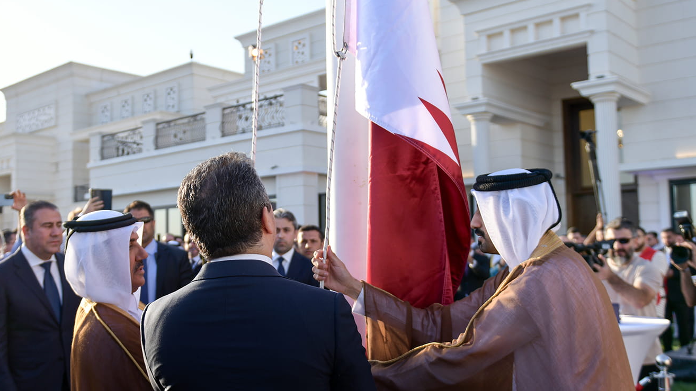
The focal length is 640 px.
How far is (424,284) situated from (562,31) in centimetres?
1093

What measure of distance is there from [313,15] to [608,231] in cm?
1265

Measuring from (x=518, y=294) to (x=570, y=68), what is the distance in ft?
46.8

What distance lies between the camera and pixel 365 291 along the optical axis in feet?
8.43

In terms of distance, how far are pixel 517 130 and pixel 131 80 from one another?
13650mm

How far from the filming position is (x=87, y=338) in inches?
88.1

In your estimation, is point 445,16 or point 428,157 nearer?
point 428,157

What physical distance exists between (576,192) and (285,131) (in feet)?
22.9

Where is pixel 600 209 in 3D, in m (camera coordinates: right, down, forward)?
(4.42, 0.24, 11.59)

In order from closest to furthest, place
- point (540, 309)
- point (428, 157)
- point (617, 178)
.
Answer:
point (540, 309)
point (428, 157)
point (617, 178)

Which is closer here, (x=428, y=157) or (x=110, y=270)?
(x=110, y=270)

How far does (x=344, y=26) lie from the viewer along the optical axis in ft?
9.88

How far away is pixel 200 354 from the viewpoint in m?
1.67

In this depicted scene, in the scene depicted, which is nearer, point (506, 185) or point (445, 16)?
point (506, 185)

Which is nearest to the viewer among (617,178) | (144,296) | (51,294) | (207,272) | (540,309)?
(207,272)

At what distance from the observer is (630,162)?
1294 cm

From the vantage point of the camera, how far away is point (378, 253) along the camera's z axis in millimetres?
2854

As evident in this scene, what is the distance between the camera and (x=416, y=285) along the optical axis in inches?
112

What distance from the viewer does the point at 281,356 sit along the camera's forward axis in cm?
164

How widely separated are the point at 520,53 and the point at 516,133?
7.25 ft

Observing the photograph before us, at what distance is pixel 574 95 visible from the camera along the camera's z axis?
50.0ft

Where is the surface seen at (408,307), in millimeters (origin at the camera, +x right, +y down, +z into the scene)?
(240, 451, 2636)

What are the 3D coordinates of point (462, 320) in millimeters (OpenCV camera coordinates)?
(460, 508, 2666)
